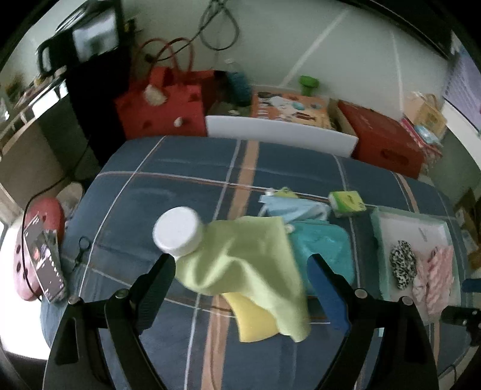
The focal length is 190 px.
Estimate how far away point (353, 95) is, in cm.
54.1
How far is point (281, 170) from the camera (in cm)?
36.0
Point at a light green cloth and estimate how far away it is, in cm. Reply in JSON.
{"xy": [249, 264], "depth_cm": 15.9}
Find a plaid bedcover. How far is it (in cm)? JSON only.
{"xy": [180, 180], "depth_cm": 33.6}
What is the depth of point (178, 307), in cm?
21.0
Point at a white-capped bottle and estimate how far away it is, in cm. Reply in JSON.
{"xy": [177, 229], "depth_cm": 17.2}
